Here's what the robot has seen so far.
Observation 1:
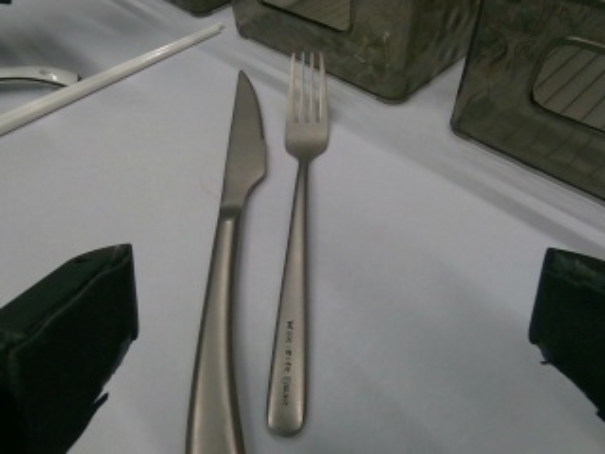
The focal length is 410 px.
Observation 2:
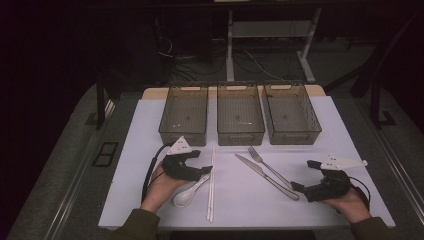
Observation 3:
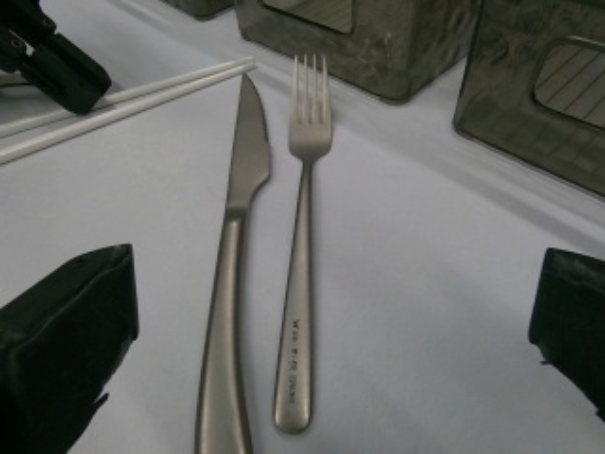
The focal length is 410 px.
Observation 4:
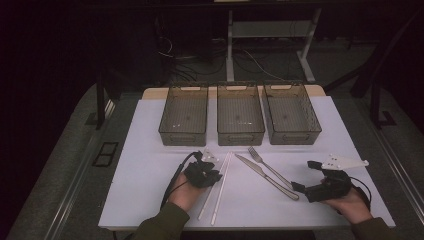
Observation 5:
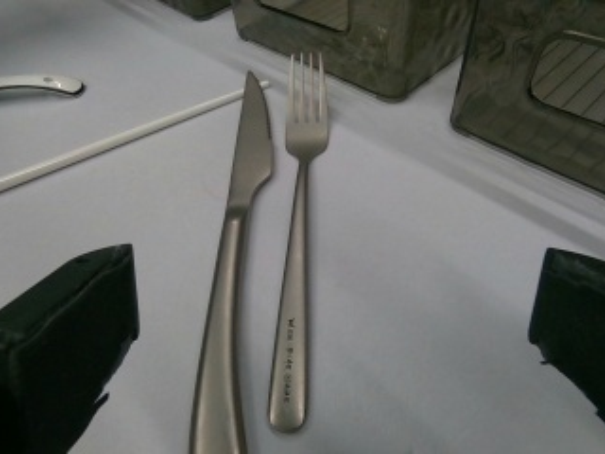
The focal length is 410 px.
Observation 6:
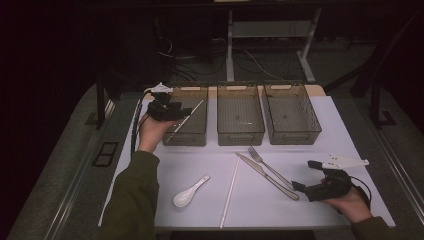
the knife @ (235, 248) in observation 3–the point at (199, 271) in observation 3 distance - 2 centimetres
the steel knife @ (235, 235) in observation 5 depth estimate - 18 centimetres
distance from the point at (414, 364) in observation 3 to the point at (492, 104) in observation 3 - 13 centimetres
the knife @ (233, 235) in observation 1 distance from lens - 18 centimetres
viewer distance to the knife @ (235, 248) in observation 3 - 18 centimetres
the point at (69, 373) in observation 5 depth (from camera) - 6 centimetres
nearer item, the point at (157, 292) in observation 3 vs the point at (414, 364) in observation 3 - The point at (414, 364) in observation 3
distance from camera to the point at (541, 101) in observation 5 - 18 centimetres
